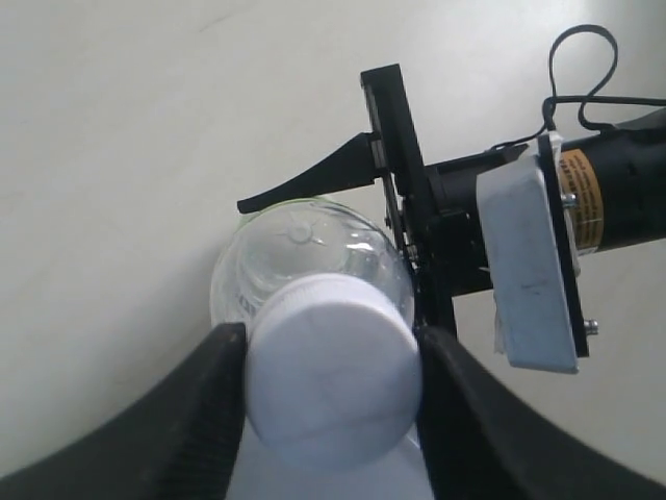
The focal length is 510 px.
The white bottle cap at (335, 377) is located 1.9 centimeters from the end effector's fingertips.
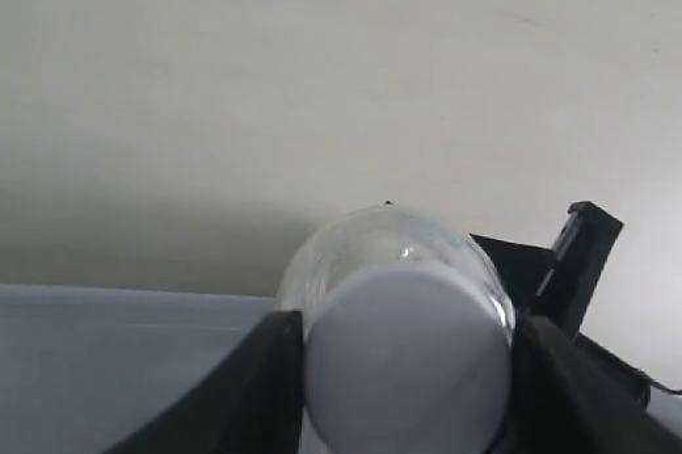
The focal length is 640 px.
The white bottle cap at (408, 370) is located 2.1 centimeters from the end effector's fingertips.
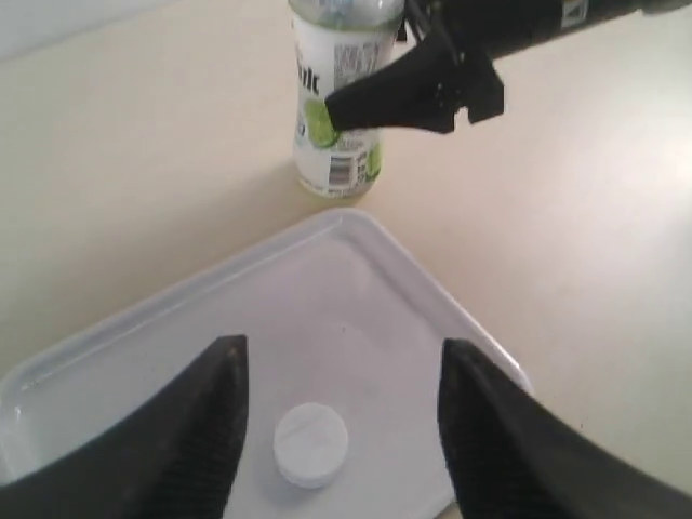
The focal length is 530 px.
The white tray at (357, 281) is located 21.7 centimeters from the end effector's fingertips.
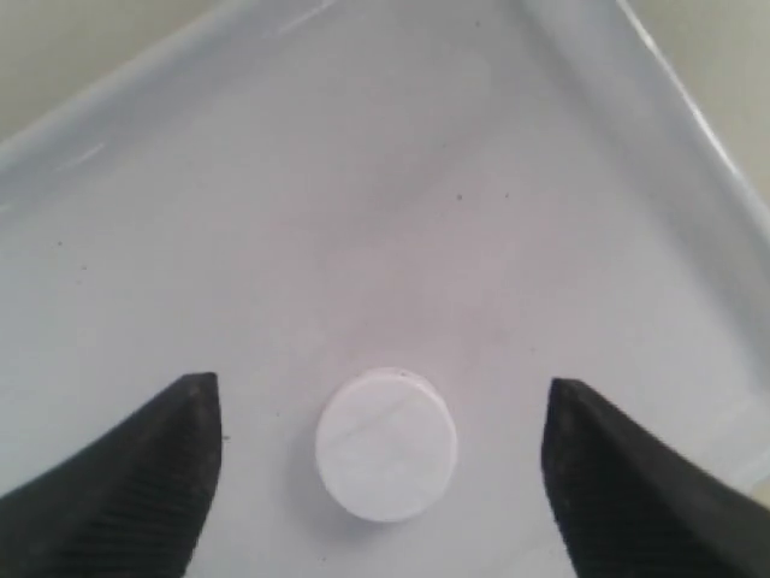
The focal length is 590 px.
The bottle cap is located 4.5 centimeters from the end effector's fingertips.
